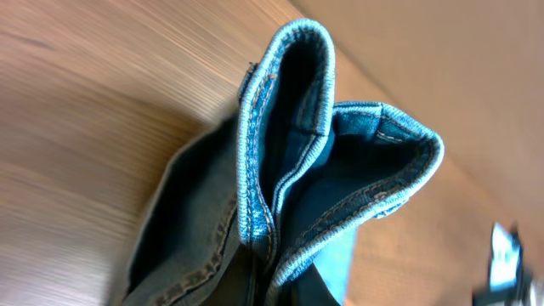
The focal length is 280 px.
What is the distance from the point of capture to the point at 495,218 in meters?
0.724

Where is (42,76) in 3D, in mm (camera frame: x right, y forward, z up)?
(-232, 275, 77)

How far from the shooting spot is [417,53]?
420 mm

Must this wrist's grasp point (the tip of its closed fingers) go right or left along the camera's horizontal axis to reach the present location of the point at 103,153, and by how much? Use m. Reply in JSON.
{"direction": "left", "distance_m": 0.183}

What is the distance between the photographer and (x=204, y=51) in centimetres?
35.7

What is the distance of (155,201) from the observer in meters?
0.319

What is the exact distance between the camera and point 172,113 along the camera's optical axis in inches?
13.21

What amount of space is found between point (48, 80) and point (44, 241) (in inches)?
6.40

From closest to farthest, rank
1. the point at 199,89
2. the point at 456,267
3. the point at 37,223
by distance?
1. the point at 37,223
2. the point at 199,89
3. the point at 456,267

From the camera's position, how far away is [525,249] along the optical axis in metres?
0.798

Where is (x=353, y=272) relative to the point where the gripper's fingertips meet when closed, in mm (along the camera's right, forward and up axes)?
(139, 377, -170)

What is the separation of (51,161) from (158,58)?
16.0 centimetres

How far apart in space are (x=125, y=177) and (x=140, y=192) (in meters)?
0.024

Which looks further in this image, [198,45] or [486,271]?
[486,271]

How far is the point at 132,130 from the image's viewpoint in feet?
1.028

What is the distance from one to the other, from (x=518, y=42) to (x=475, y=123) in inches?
8.35

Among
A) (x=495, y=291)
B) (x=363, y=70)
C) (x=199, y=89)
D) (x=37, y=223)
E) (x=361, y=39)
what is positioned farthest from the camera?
(x=495, y=291)

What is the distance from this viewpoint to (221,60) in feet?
1.207

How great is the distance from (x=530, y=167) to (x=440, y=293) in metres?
0.327

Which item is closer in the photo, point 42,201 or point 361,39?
point 42,201

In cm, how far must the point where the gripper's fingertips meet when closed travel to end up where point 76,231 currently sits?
28.2

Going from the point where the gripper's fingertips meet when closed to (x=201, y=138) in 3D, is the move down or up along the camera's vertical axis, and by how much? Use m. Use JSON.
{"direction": "up", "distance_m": 0.052}

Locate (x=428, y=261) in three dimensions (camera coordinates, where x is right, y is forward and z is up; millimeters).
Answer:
(329, 576, -227)

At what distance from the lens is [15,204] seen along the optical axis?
26.3cm

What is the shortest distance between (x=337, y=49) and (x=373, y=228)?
0.322 metres

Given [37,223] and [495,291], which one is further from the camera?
[495,291]

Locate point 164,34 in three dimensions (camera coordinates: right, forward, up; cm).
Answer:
(-13.2, 33.4, 14.5)
